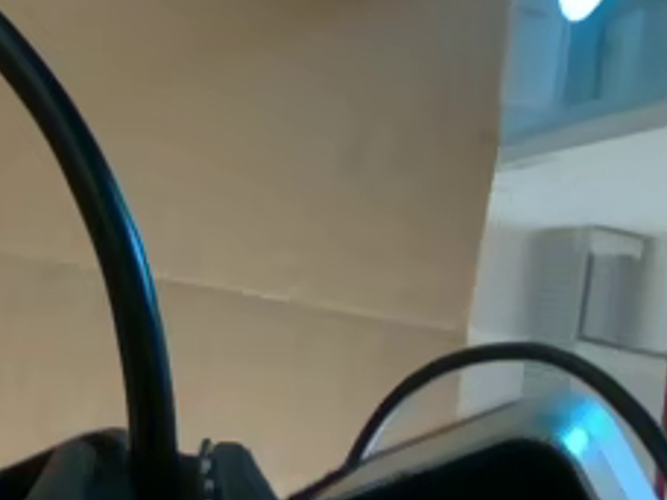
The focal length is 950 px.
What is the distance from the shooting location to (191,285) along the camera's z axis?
37.70 inches

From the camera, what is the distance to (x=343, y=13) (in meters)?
0.99

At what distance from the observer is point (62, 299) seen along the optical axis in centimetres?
93.2

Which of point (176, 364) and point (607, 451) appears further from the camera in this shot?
point (176, 364)

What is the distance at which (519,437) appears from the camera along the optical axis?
12.7cm

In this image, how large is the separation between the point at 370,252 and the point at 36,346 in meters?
0.35

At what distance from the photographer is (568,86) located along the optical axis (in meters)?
2.52

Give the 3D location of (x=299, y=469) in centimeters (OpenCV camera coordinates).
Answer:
(-3.9, 21.7, 98.3)

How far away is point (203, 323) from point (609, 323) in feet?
9.86

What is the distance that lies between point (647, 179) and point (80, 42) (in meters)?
1.86

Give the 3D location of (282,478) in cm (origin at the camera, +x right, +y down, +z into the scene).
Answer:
(-5.6, 22.6, 97.9)

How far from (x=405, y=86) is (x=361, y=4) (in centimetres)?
9.7

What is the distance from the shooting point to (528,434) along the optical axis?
0.416ft

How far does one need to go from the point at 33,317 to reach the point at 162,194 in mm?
179

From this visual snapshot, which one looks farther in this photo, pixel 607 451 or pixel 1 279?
pixel 1 279

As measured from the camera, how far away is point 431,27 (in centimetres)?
101.1

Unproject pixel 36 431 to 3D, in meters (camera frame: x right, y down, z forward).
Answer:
(-0.296, 0.181, 0.928)

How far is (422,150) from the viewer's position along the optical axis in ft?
3.31

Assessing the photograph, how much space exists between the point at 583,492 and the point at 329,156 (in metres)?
0.87

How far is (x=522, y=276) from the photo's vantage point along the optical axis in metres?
3.77
